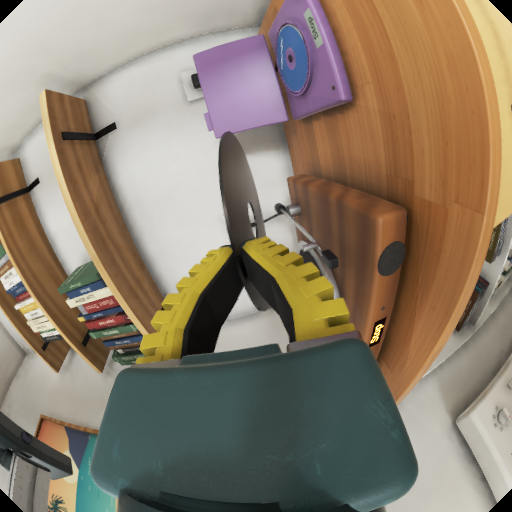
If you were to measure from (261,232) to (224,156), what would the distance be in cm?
12.5

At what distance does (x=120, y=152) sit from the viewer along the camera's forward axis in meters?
0.393

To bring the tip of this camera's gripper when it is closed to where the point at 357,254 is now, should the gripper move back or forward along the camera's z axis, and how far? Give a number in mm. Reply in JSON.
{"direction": "forward", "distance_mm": 72}

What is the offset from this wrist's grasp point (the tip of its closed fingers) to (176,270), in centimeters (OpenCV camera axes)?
(-21.9, 3.7, 42.5)

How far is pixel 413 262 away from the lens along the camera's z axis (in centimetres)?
17.8

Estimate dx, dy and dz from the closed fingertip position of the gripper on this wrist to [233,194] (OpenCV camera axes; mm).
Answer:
(-7, -46, -3)

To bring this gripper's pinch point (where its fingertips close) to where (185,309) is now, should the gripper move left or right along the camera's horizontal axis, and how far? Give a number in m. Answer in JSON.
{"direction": "left", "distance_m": 0.023}

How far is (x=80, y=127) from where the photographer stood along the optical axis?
0.955ft

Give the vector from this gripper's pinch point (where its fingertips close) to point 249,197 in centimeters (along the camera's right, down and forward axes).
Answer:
(0.2, -6.2, 6.1)

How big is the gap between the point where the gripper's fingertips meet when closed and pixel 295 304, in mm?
69

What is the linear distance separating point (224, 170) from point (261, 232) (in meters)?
0.126

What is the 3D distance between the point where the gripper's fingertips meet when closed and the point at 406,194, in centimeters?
17.1

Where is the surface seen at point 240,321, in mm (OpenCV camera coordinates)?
(-51, 217, 666)

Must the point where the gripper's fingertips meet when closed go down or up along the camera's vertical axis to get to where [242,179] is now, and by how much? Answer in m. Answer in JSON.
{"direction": "up", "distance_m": 0.074}

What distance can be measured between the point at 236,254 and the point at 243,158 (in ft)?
0.443

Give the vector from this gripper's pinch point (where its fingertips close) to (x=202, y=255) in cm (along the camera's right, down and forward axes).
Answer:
(-13.8, -0.6, 41.8)

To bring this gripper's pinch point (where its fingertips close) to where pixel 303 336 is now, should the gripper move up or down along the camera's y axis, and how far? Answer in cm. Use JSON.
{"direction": "down", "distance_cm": 2.2}

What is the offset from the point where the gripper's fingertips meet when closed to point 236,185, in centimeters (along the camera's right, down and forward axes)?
(-0.6, -5.8, 1.1)

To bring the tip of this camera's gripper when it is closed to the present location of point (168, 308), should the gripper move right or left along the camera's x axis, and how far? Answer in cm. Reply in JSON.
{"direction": "left", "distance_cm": 3.5}

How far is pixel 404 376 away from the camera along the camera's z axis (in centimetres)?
21.4
